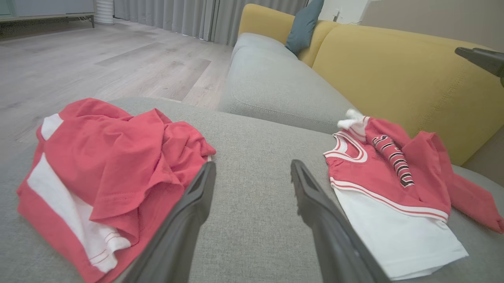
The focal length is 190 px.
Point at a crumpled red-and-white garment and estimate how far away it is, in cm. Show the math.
Pixel: (102, 165)
Edges: (49, 243), (148, 111)
Apparent size = √((148 − 49)² + (243 − 111)²) = 165 px
Actual size ≈ 16.0 cm
Depth = focal length × actual size / apparent size = 190 × 16.0 / 165 = 18.4 cm
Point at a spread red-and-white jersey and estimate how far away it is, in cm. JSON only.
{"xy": [378, 177], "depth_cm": 30.1}
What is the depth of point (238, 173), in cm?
25.5
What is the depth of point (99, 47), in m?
1.65
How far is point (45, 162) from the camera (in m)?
0.18
